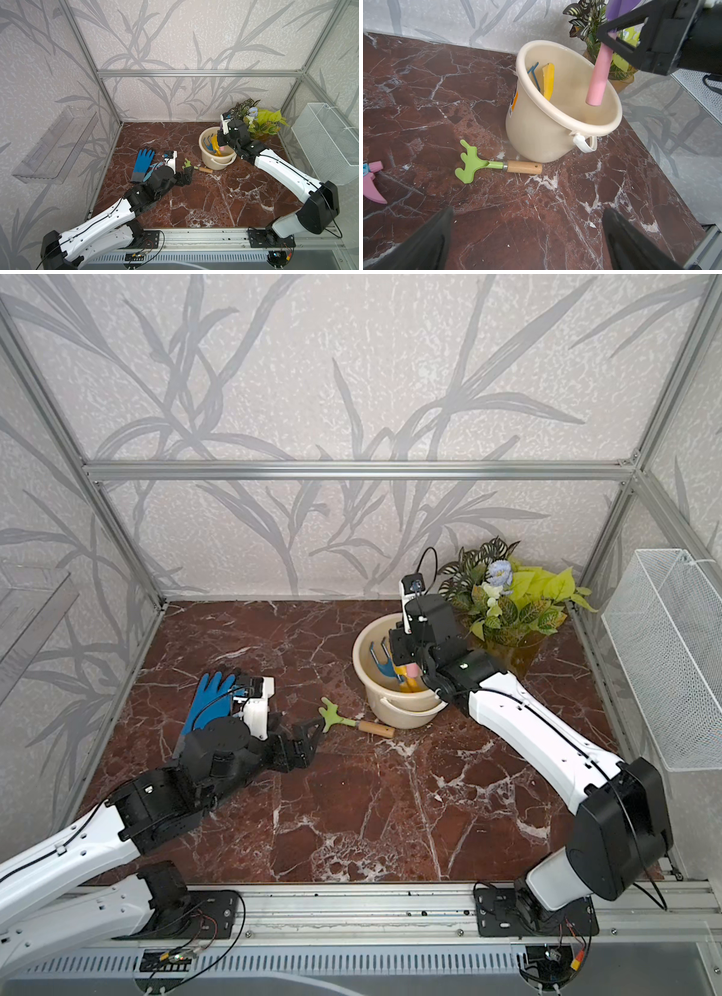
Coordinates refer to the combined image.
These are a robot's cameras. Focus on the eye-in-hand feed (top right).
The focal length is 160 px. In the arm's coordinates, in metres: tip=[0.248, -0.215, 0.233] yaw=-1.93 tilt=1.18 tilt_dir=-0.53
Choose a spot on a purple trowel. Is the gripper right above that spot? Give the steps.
Purple trowel: pixel (598, 79)
Going straight down, the gripper lands at: (472, 246)
Error right in the picture ≈ 0.124 m
Error up in the picture ≈ 0.191 m
Picture right, in the arm's axes = (cos(yaw), sin(yaw)) = (cos(-1.93), sin(-1.93)) = (-0.352, -0.936)
Picture up, in the arm's axes = (-sin(yaw), cos(yaw)) = (0.936, -0.352)
Move = error right × picture right + error up × picture up = 0.124 × (-0.352, -0.936) + 0.191 × (0.936, -0.352) = (0.135, -0.183) m
New position = tip + move = (0.248, -0.215) + (0.135, -0.183) = (0.383, -0.398) m
Length of the move = √(0.135² + (-0.183)²) = 0.227 m
Lined up (within 0.02 m)? 0.227 ≥ 0.02, so no
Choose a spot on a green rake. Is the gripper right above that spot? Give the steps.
Green rake: pixel (476, 163)
Going straight down, the gripper lands at: (472, 246)
Error right in the picture ≈ -0.019 m (measured in the arm's xy plane; from this camera angle, the point appears right of the landing spot)
Error up in the picture ≈ 0.124 m
Picture right, in the arm's axes = (cos(yaw), sin(yaw)) = (cos(-1.93), sin(-1.93)) = (-0.352, -0.936)
Picture up, in the arm's axes = (-sin(yaw), cos(yaw)) = (0.936, -0.352)
Move = error right × picture right + error up × picture up = -0.019 × (-0.352, -0.936) + 0.124 × (0.936, -0.352) = (0.123, -0.026) m
New position = tip + move = (0.248, -0.215) + (0.123, -0.026) = (0.371, -0.241) m
Length of the move = √(0.123² + (-0.026)²) = 0.126 m
Lined up (within 0.02 m)? 0.126 ≥ 0.02, so no
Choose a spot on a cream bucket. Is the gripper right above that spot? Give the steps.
Cream bucket: pixel (533, 136)
Going straight down, the gripper lands at: (472, 246)
Error right in the picture ≈ 0.067 m
Error up in the picture ≈ 0.153 m
Picture right, in the arm's axes = (cos(yaw), sin(yaw)) = (cos(-1.93), sin(-1.93)) = (-0.352, -0.936)
Picture up, in the arm's axes = (-sin(yaw), cos(yaw)) = (0.936, -0.352)
Move = error right × picture right + error up × picture up = 0.067 × (-0.352, -0.936) + 0.153 × (0.936, -0.352) = (0.120, -0.117) m
New position = tip + move = (0.248, -0.215) + (0.120, -0.117) = (0.368, -0.332) m
Length of the move = √(0.120² + (-0.117)²) = 0.168 m
Lined up (within 0.02 m)? 0.168 ≥ 0.02, so no
